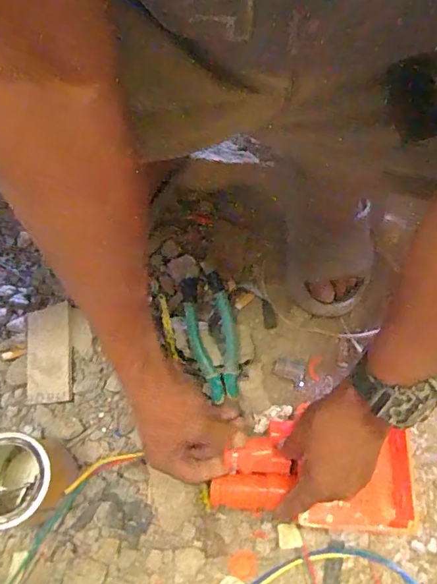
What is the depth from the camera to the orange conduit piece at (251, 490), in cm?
48.9
